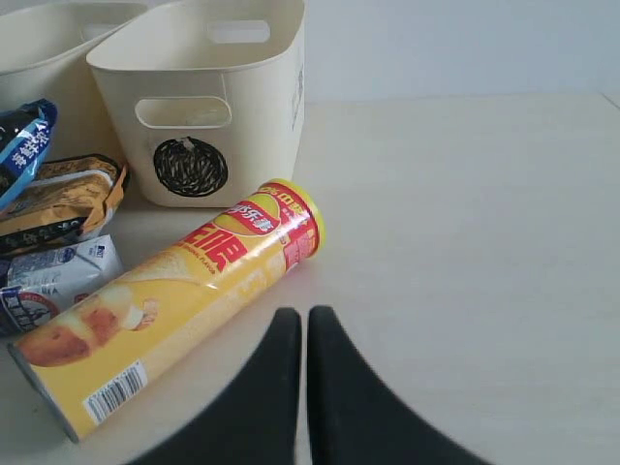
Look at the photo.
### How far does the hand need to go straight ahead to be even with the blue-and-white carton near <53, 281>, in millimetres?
191 mm from the fingertips.

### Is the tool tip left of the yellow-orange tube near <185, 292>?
No.

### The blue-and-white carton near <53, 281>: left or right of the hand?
Looks like left.

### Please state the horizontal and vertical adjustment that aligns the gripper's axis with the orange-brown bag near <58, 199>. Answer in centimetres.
It's 18.4 cm left and 4.5 cm down.

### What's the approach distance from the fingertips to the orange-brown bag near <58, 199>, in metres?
Around 0.244 m forward.

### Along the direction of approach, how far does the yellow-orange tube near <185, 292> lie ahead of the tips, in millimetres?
Still 158 mm.

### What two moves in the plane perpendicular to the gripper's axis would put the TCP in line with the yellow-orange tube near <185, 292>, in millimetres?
Move 73 mm left and 76 mm down.

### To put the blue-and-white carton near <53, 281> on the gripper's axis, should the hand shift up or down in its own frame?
Shift down.

